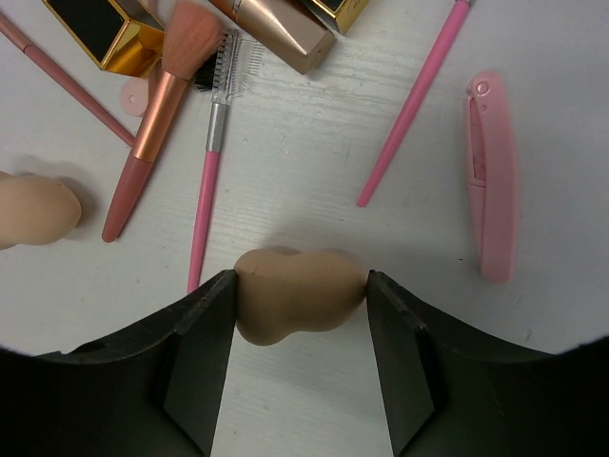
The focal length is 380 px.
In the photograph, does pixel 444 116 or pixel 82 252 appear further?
pixel 82 252

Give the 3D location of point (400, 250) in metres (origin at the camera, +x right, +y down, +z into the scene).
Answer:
(0.041, 0.010, 0.157)

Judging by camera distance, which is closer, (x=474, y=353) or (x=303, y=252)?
(x=474, y=353)

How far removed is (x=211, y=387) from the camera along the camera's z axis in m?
0.111

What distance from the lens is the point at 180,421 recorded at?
8.4 centimetres

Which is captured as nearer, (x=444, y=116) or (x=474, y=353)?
(x=474, y=353)

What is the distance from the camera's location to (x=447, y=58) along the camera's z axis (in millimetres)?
136

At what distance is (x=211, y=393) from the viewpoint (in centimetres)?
11.1

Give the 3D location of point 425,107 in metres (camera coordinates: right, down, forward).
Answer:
(0.047, -0.045, 0.142)

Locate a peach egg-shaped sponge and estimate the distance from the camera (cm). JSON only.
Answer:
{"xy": [300, 287], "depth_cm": 13.7}

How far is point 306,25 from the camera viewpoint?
129 mm

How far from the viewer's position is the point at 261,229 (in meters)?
0.169

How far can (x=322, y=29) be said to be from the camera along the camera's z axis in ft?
0.423

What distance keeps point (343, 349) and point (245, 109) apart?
116mm

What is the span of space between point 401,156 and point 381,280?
5.1cm

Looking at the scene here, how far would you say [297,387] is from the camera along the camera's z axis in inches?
7.29

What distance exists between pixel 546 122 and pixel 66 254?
0.230 meters

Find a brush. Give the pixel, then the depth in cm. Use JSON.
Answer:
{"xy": [157, 125], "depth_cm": 16.1}

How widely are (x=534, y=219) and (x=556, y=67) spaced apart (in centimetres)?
5.4
